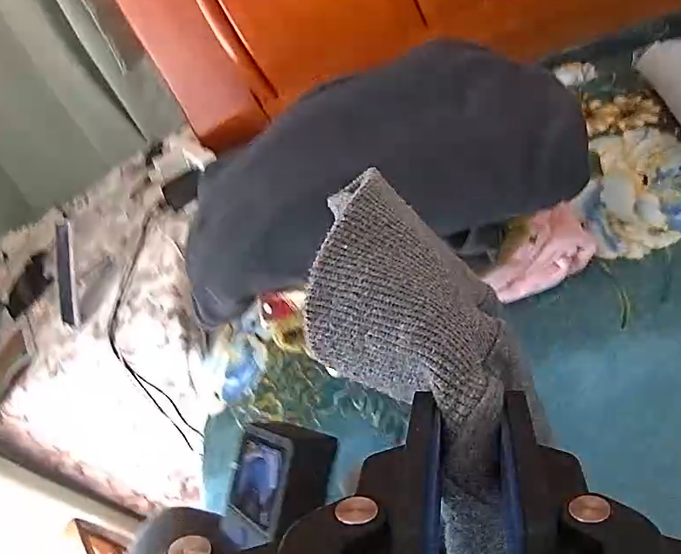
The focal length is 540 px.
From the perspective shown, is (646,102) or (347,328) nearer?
(347,328)

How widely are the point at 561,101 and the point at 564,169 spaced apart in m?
0.056

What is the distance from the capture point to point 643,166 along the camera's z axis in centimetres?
53.9

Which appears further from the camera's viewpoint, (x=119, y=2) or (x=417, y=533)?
(x=119, y=2)

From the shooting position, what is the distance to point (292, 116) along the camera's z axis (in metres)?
0.495

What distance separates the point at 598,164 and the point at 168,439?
0.730m

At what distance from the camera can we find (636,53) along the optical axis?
0.667 metres

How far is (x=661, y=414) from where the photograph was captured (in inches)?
14.54

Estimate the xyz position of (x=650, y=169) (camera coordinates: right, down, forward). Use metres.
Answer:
(0.350, -0.125, 0.533)

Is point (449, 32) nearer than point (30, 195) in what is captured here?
Yes

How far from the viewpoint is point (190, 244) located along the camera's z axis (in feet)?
1.678

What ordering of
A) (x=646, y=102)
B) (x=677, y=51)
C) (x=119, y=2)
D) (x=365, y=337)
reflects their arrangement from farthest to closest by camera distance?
(x=119, y=2) → (x=646, y=102) → (x=677, y=51) → (x=365, y=337)

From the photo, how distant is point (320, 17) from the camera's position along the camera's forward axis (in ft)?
2.447

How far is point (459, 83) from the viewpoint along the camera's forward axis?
1.397 feet

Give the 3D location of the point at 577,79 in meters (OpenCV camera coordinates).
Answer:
(0.334, -0.290, 0.687)

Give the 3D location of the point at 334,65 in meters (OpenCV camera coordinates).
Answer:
(-0.019, -0.330, 0.801)

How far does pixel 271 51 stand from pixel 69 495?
88.4 centimetres

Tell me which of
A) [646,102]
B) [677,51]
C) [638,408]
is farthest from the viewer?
[646,102]

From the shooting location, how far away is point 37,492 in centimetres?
83.8

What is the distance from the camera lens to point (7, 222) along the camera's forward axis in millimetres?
1130

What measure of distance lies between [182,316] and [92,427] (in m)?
0.312

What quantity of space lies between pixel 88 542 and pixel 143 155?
794 mm

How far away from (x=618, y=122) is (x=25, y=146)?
117.4cm
